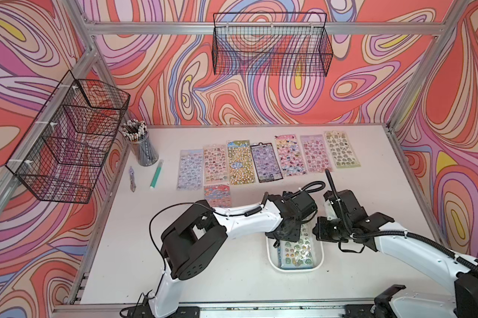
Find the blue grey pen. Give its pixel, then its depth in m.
(131, 172), 1.057 m
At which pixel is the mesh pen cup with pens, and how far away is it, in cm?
(134, 131), 99.4 cm
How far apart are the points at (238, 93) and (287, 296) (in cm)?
76.8
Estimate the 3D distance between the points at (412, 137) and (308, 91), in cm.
46.9
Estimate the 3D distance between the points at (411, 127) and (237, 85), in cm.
74.1
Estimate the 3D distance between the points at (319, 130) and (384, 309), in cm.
71.6
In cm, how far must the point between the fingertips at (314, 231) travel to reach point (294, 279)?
15.5
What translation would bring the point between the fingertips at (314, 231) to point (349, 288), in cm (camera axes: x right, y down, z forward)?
8.9, 14.8, -7.0
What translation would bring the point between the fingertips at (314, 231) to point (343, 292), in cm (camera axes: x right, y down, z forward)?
7.2, 16.0, -7.0
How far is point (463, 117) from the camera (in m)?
0.851
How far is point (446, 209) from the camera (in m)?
0.942
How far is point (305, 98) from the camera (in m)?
1.165
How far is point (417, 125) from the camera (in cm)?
109.4
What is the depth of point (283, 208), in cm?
65.0
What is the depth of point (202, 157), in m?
1.113
